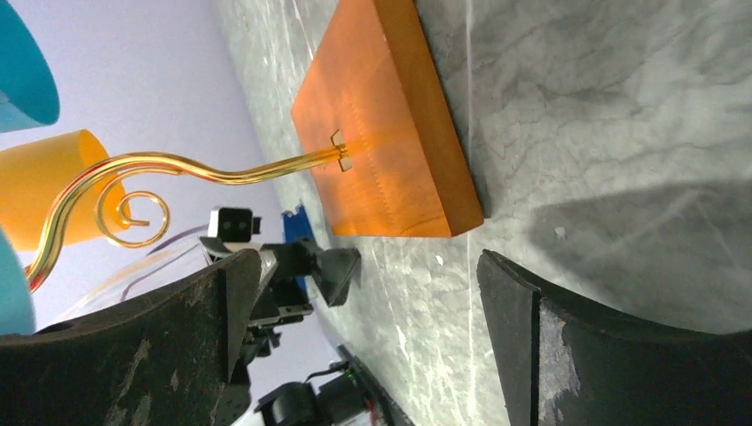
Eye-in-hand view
<question>Please tell me the depth of the gold curl located at (137, 163) as seen from the camera.</question>
<answer>It's roughly 20.6 centimetres from the lens.</answer>
<question>The gold curl located at (137, 163), left of the hand or right of it?</question>
<answer>I'd say left.</answer>
